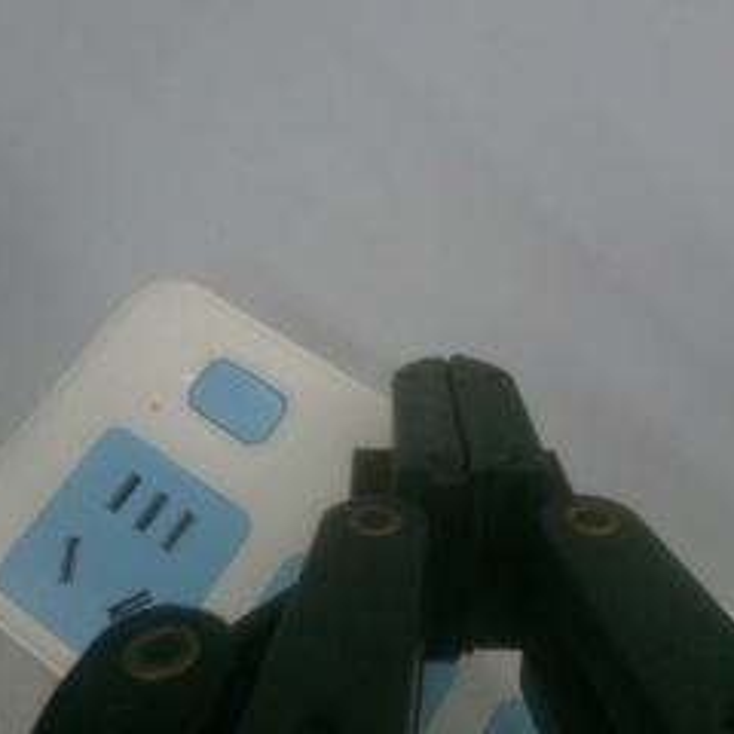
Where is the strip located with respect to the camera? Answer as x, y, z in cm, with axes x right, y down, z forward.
(-4.9, 2.5, 12.0)
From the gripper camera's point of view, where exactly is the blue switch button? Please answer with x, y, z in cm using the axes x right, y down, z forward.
(-2.8, 0.7, 12.5)
